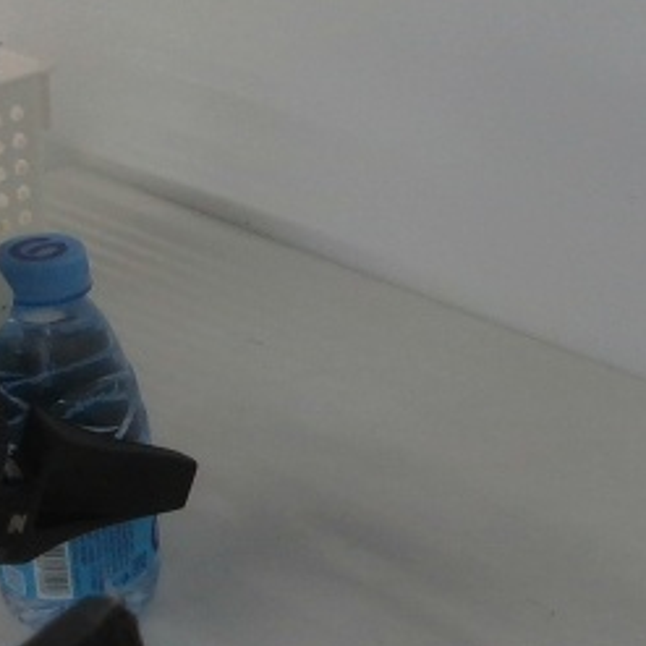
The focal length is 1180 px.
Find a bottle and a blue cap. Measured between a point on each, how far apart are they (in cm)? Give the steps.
Bottle: at (56, 354), depth ≈ 42.5 cm
Blue cap: at (37, 257), depth ≈ 41.5 cm
Difference in the image plane ≈ 3.4 cm
Depth difference = 42.5 - 41.5 = 1.0 cm
Straight-line distance = √(difference in the image plane² + depth difference²) = √(3.4² + 1.0²) = 3.5 cm
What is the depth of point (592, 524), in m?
0.579
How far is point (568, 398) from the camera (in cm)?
67.7
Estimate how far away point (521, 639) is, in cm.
50.7
